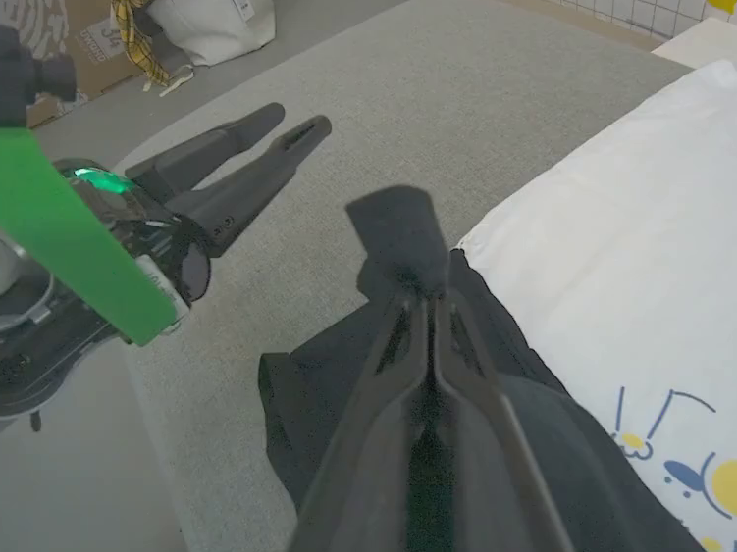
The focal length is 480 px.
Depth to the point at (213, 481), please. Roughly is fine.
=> It's about 11 in away.
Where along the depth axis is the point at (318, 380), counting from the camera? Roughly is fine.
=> Close to 11 in.
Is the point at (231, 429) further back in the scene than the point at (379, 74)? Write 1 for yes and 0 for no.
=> 0
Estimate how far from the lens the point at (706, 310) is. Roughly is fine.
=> I'd estimate 9 in.
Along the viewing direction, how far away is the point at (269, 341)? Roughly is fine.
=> I'd say 12 in.
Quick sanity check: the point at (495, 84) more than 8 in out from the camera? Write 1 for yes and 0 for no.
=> 1
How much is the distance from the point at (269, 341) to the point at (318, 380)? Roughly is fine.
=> Somewhere around 2 in.
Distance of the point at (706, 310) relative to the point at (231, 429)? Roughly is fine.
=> Approximately 10 in.
